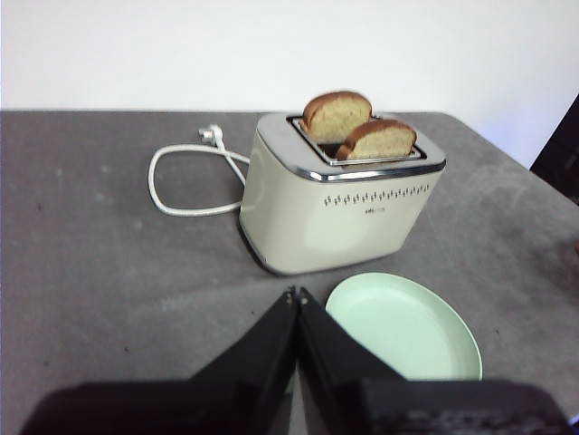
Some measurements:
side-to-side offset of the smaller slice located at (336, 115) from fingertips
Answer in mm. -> right: 51 mm
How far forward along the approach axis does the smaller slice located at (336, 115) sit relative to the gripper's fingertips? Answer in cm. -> 42.7 cm
